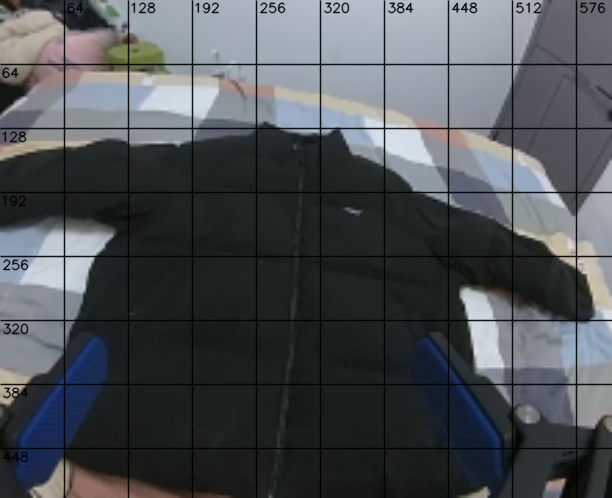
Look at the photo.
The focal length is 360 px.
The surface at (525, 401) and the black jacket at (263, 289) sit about 48 cm from each other.
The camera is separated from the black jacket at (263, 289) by 48 cm.
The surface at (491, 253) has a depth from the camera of 60 cm.
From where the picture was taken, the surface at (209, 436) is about 33 cm away.
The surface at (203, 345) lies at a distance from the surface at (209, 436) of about 11 cm.
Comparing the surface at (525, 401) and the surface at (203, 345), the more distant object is the surface at (525, 401).
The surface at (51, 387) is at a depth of 7 cm.
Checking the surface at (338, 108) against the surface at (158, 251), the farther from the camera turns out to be the surface at (338, 108).
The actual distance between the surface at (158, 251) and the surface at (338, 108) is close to 72 cm.
